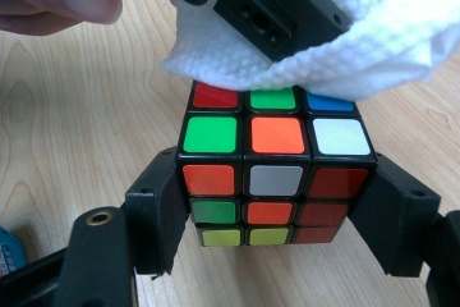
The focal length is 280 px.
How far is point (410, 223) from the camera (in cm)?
6.1
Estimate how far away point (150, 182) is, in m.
0.064
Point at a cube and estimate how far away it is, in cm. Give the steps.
Pixel: (275, 172)
Edge pixels: (179, 164), (376, 164)
Size in the image = 376 − 179 = 197 px
Actual size ≈ 4.9 cm
Distance from the camera = focal length × actual size / size in the image = 280 × 4.9 / 197 = 7.0 cm
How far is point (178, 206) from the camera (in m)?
0.074
